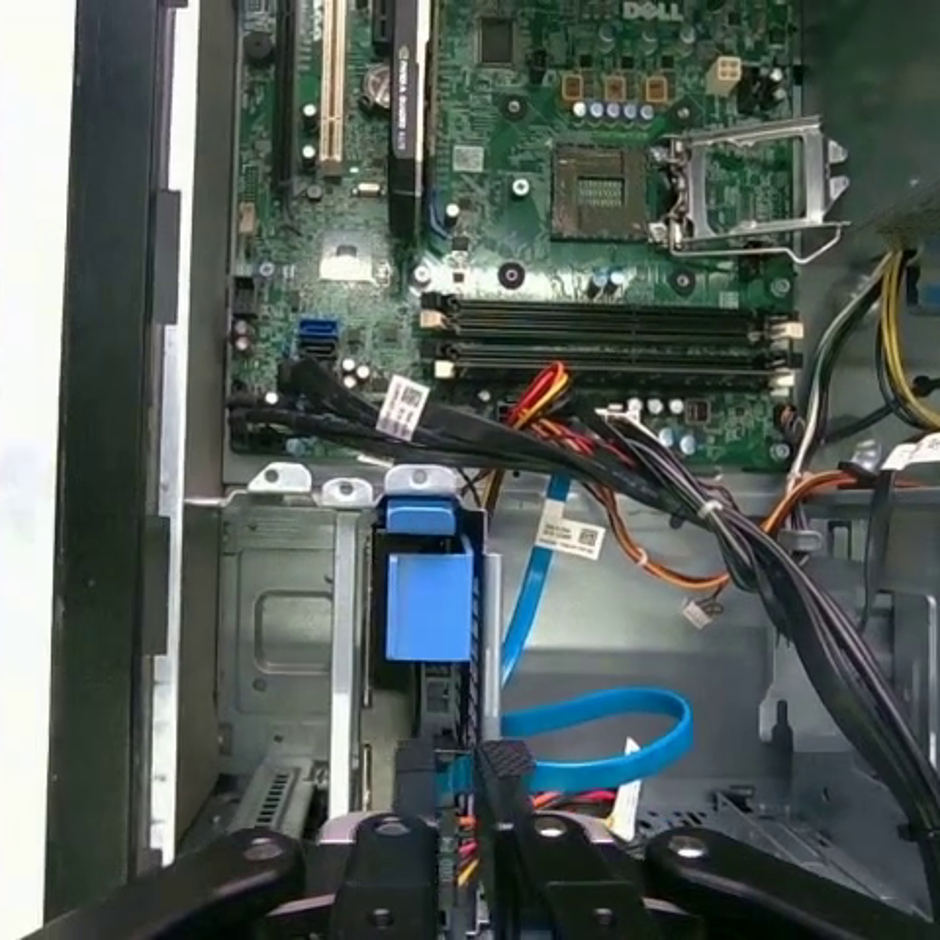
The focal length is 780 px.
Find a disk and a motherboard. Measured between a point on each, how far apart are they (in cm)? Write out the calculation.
Disk: at (429, 598), depth ≈ 19.0 cm
Motherboard: at (568, 196), depth ≈ 33.7 cm
Difference across the image ≈ 16.5 cm
Depth difference = 33.7 - 19.0 = 14.7 cm
Distance = sqrt(difference across the image^2 + depth difference^2) = sqrt(16.5^2 + 14.7^2) = 22.1 cm
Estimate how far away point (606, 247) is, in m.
0.338
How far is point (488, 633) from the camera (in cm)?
20.1
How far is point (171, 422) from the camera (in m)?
0.180
